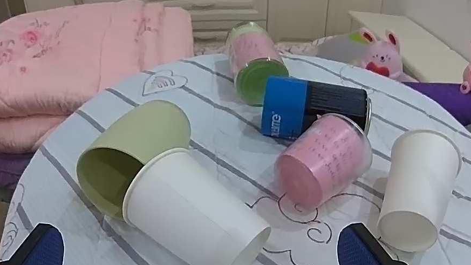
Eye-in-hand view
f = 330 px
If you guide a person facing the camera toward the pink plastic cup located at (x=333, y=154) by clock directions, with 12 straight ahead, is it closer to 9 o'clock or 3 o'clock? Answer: 9 o'clock
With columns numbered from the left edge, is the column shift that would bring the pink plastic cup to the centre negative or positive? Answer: negative
